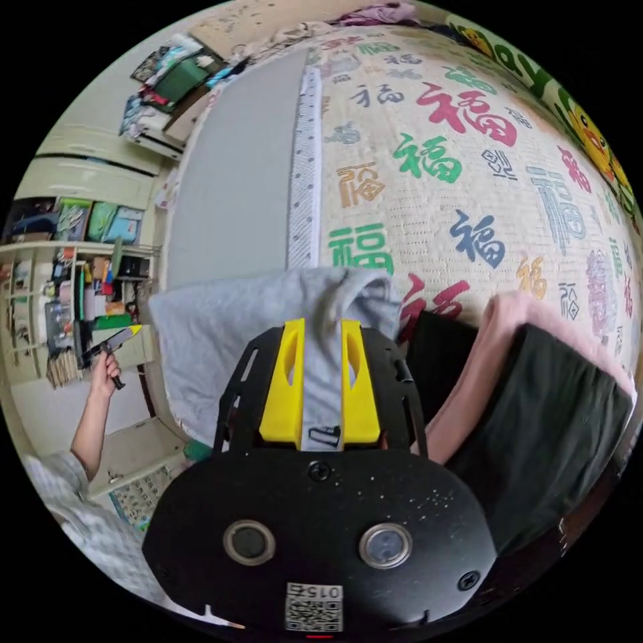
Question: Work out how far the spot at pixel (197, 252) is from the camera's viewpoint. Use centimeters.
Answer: ~32.9 cm

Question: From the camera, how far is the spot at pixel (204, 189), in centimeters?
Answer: ~31.6 cm

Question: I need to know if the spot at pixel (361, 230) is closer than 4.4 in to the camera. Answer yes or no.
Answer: no

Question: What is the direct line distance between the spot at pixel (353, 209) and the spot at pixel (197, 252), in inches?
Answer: ~12.9 in

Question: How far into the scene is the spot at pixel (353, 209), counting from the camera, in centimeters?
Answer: ~22.3 cm

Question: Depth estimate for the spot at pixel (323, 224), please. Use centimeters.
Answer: ~24.0 cm

